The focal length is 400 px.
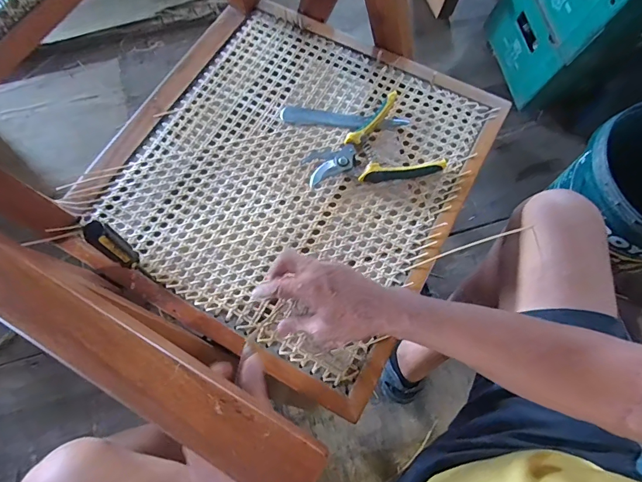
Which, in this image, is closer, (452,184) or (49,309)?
(49,309)

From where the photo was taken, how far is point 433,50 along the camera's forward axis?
1185mm

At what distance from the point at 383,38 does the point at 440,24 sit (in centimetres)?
72.8

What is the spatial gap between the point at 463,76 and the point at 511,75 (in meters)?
0.13

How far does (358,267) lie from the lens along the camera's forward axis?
1.710 ft

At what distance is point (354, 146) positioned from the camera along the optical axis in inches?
22.48

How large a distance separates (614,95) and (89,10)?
4.773 feet

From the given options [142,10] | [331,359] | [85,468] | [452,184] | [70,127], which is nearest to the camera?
[85,468]

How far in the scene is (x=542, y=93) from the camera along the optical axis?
1.11 meters

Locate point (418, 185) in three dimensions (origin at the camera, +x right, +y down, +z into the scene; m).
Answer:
(0.136, -0.078, 0.562)

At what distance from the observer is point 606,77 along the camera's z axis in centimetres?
99.8

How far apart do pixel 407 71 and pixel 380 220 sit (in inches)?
9.97

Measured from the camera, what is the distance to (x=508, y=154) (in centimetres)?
111.4

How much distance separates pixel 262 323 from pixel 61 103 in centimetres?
99.5

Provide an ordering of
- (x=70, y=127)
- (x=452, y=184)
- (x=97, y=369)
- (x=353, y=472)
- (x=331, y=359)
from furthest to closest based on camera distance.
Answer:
(x=70, y=127) > (x=353, y=472) > (x=452, y=184) > (x=331, y=359) > (x=97, y=369)

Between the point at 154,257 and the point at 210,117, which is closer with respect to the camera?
the point at 154,257

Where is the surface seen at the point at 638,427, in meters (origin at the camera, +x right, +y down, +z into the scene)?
(0.246, 0.144, 0.312)

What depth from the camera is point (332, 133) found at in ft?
1.93

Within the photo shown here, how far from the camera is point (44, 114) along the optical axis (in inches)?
42.57

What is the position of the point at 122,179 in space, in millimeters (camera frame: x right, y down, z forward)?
(-275, -85, 559)

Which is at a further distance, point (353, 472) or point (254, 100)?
point (353, 472)

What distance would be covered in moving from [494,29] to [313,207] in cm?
101.2

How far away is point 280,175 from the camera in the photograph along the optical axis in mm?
565
